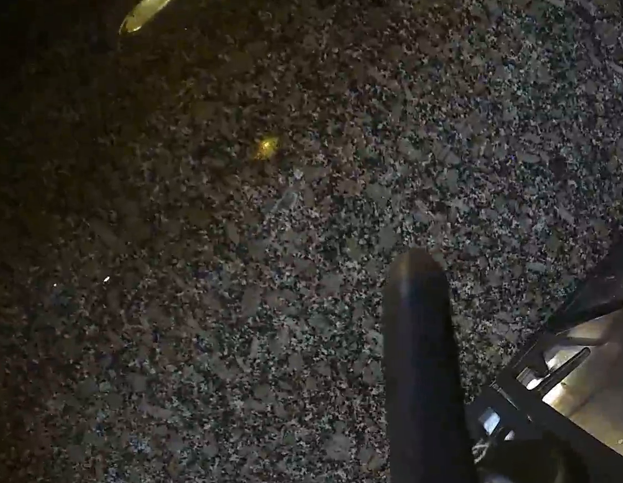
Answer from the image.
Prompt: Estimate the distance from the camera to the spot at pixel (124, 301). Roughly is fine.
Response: 52 centimetres.

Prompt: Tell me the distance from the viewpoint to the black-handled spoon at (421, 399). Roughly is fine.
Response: 11 centimetres.

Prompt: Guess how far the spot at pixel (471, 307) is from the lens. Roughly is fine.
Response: 53 centimetres.

